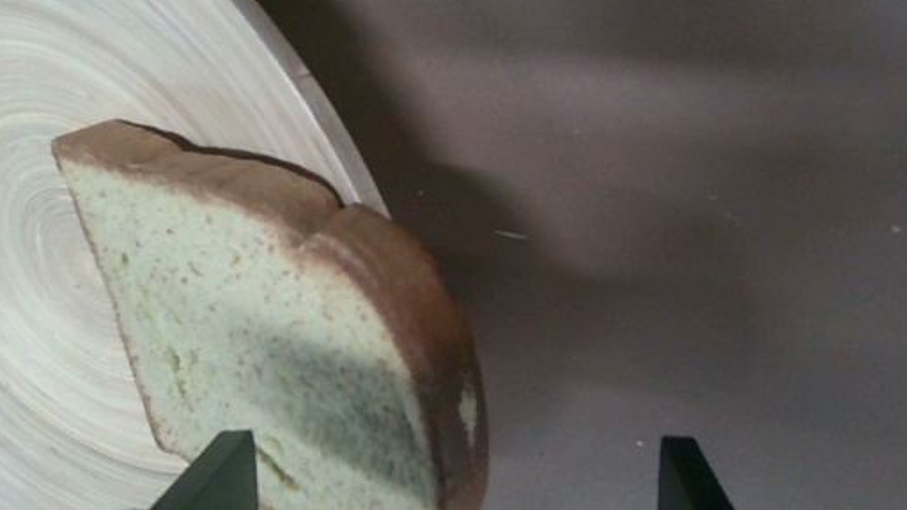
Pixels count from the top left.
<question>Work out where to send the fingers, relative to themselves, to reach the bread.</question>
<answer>Left: 4.3 centimeters, up: 3.4 centimeters and forward: 0.2 centimeters.</answer>
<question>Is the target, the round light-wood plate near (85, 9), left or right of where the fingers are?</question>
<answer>Left.</answer>
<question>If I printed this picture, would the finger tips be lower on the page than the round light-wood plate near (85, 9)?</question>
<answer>Yes.</answer>
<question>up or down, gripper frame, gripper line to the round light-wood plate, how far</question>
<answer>Up: 11.0 centimeters.</answer>
